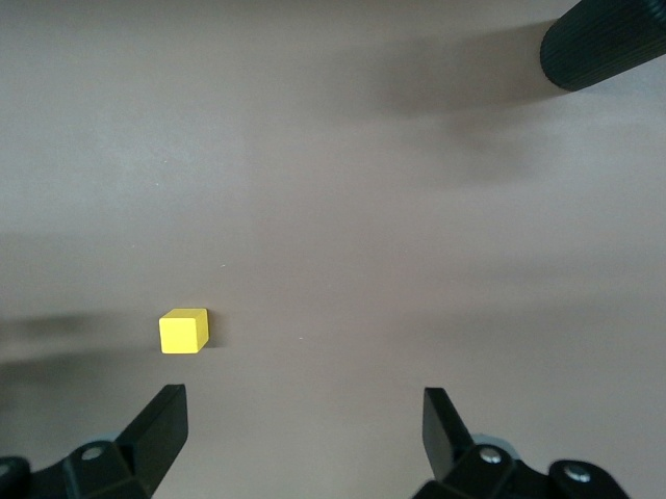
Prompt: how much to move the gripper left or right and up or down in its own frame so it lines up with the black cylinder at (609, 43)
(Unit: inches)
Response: Right: 11.1 in, up: 9.3 in

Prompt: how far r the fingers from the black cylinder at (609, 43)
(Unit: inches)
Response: ~17.5 in

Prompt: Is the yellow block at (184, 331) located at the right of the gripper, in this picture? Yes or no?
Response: No

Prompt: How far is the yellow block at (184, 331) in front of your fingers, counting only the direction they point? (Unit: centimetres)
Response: ~36.0 cm

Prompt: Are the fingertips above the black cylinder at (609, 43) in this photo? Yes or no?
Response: No

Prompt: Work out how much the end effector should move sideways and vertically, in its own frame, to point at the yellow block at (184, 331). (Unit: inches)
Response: Left: 7.3 in, down: 3.5 in

